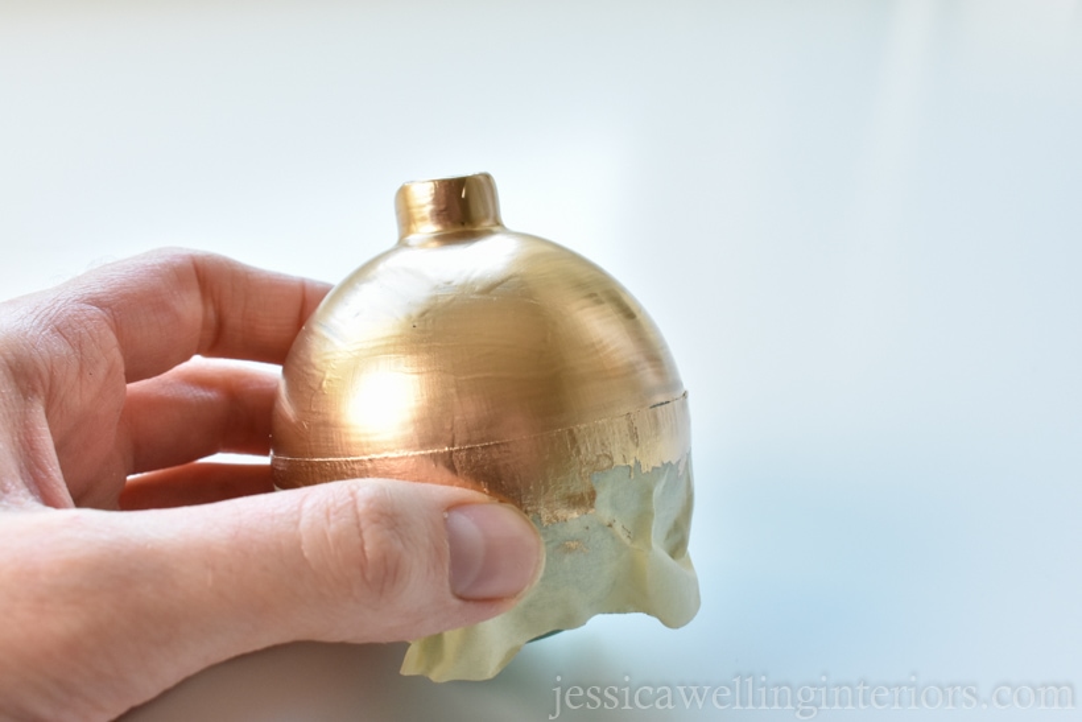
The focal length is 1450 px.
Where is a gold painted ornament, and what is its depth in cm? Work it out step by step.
Location: (502, 411)
Endpoints: (375, 260), (680, 624)
Size in pixels = √((680 - 375)² + (624 - 260)²) = 475 px
Real size ≈ 7.6 cm
Depth = focal length × real size / size in pixels = 1450 × 7.6 / 475 = 23.2 cm
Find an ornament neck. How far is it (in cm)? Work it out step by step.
Location: (446, 207)
Endpoints: (399, 217), (498, 198)
Size in pixels = √((498 - 399)² + (217 - 198)²) = 101 px
Real size ≈ 1.8 cm
Depth = focal length × real size / size in pixels = 1450 × 1.8 / 101 = 25.8 cm
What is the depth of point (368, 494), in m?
0.207
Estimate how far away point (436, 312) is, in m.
0.232
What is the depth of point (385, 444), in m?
0.227
